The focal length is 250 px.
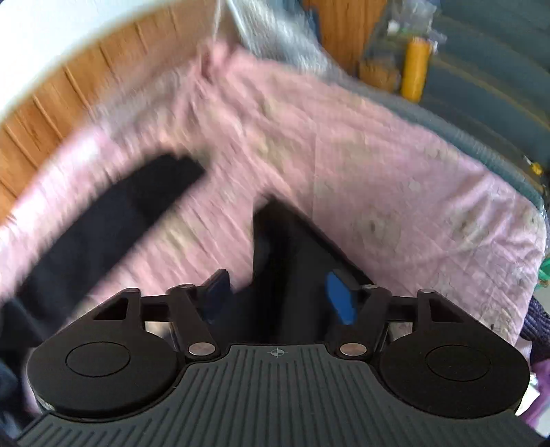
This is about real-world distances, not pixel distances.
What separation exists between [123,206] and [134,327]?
14.68 inches

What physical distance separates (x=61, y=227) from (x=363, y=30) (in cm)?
139.5

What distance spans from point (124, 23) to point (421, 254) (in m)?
0.710

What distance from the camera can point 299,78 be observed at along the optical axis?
52.6 cm

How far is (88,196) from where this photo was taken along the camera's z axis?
39.8 cm

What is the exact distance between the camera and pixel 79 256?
0.314m

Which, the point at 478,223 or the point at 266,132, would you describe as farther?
the point at 266,132

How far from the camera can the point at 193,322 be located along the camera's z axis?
6.9 cm

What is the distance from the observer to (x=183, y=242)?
1.018ft

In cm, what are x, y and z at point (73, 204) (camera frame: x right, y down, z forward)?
(-42.2, -2.2, 39.5)

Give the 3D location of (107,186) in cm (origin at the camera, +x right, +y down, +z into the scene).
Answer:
(-32.8, -5.4, 40.3)

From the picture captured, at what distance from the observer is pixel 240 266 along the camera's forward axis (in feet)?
0.923

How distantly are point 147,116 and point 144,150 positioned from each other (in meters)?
0.115

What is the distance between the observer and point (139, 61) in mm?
452

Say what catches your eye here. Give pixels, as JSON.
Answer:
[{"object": "wood panelling", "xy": [62, 107]}]

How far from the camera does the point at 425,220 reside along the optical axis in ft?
0.892

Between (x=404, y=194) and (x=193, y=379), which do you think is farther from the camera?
(x=404, y=194)

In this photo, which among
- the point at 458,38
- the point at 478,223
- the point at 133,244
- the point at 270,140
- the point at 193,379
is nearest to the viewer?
the point at 193,379
